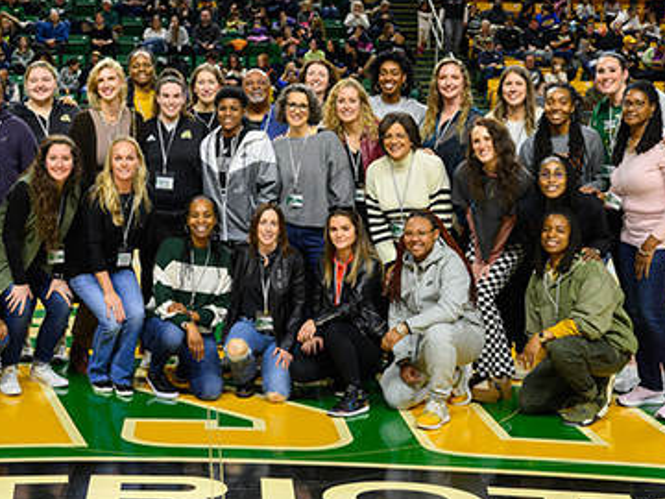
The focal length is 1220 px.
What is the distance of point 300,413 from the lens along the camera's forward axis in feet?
20.2

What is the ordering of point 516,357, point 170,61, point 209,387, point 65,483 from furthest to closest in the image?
point 170,61, point 516,357, point 209,387, point 65,483

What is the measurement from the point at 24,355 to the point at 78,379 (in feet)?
1.71

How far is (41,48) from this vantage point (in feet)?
53.2

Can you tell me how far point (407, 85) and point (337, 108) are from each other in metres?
0.97

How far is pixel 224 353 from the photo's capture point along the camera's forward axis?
22.1 ft

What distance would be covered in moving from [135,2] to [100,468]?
541 inches

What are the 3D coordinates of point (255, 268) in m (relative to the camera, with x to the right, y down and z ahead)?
(-0.40, 0.10, 6.31)

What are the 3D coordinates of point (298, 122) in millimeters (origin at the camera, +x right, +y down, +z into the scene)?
(-185, -683, 6558)

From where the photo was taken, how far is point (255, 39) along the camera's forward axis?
17196mm

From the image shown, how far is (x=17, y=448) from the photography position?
5351mm

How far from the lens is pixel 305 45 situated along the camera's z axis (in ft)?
55.3

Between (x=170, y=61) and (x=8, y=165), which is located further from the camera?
(x=170, y=61)

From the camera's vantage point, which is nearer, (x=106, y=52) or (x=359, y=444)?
(x=359, y=444)

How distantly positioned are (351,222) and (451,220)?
572 mm

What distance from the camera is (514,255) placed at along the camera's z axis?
650 centimetres

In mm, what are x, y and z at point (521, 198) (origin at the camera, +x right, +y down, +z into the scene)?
(962, -264, 6390)

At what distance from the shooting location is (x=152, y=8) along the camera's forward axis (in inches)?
685

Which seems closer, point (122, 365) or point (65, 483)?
point (65, 483)

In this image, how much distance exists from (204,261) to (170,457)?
1.35 metres

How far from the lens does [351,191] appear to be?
21.6 feet

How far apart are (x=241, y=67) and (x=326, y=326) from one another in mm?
10687

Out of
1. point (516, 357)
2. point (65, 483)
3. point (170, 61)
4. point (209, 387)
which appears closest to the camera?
point (65, 483)
